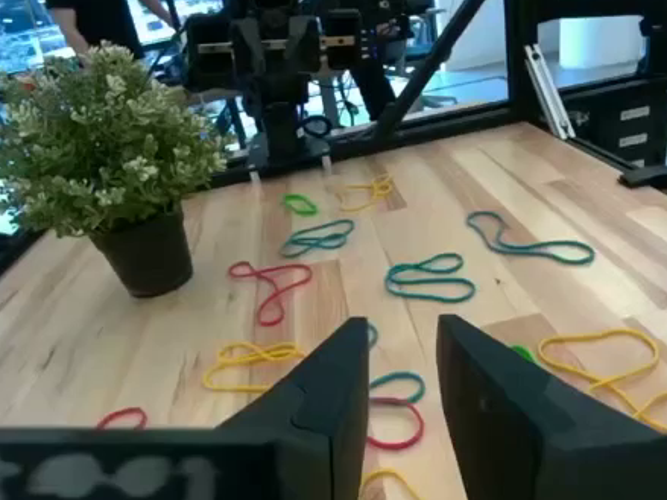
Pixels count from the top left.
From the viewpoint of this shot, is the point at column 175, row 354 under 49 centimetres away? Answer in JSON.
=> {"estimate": true}
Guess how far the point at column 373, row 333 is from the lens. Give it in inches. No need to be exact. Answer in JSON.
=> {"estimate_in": 14}
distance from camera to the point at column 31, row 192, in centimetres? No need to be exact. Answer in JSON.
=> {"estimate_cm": 38}
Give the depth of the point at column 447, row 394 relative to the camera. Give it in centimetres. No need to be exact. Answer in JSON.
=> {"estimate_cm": 9}
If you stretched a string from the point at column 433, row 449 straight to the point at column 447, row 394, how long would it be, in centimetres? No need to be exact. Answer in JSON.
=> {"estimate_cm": 19}
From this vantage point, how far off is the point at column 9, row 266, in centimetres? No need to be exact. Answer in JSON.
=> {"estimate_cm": 63}
